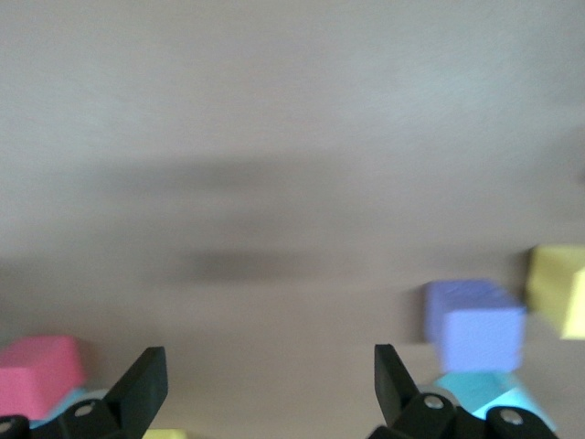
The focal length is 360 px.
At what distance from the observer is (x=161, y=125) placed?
1.081 ft

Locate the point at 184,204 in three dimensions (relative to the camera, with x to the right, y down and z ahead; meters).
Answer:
(-0.108, -0.016, 0.346)

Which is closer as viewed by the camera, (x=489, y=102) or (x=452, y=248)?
(x=489, y=102)

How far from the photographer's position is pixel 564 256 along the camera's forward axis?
11.92 inches

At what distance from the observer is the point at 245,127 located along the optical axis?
1.064 ft

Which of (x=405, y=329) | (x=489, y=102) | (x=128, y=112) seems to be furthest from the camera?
(x=405, y=329)

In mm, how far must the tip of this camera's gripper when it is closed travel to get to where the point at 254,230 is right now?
192

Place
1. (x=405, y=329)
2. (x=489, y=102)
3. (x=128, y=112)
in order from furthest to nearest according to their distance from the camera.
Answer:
(x=405, y=329), (x=128, y=112), (x=489, y=102)

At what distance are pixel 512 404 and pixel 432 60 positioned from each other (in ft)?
1.001

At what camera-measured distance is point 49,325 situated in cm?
39.0

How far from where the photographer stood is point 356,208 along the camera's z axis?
334 millimetres

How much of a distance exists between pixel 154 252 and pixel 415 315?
27.3 centimetres

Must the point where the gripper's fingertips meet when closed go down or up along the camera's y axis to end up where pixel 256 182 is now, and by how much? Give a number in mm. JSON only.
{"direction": "up", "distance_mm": 96}

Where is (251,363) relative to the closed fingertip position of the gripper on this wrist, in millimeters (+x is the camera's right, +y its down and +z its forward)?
(-36, 95, 220)

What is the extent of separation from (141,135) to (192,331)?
208mm

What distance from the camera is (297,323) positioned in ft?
1.208

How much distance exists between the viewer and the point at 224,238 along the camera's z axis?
0.351 m

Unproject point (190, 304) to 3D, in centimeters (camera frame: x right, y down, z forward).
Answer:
(-10.9, 8.7, 37.1)

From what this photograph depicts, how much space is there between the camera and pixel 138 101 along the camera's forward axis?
1.069ft

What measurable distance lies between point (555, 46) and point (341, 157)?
195mm

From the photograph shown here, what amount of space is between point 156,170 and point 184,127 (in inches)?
1.97

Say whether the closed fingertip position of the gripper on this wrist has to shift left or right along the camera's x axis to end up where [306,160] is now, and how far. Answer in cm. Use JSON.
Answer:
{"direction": "right", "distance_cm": 2.2}

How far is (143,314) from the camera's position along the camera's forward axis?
1.239 ft

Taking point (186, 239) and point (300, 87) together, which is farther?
point (186, 239)

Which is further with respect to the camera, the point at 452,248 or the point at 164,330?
the point at 164,330

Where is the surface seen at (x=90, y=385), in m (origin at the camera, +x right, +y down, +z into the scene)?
(-0.236, 0.191, 0.406)

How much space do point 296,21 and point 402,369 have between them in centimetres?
28.6
